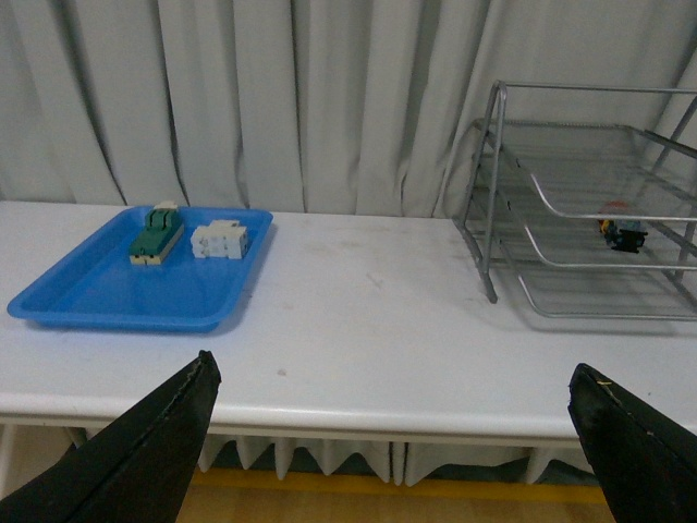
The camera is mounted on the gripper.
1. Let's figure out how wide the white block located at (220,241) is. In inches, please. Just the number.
3.3
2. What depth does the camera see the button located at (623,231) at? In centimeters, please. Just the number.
67.1
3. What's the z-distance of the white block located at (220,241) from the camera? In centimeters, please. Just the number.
64.4
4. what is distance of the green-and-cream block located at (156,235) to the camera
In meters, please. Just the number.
0.648
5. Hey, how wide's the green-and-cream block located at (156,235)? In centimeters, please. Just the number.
5.2
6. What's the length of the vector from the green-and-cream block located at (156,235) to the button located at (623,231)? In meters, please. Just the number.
0.716
